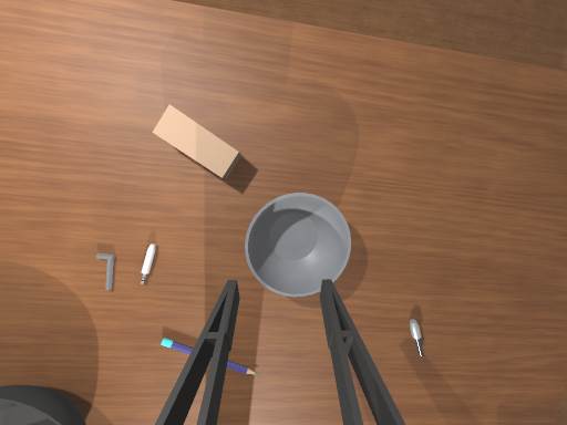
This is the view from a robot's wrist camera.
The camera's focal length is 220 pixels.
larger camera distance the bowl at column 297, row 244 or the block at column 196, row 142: the bowl
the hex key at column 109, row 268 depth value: 9.6 inches
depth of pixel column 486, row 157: 10.8 inches
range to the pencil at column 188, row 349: 10.5 inches
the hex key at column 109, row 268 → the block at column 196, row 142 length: 6.7 inches
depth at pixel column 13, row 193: 9.1 inches
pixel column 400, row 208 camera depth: 10.7 inches
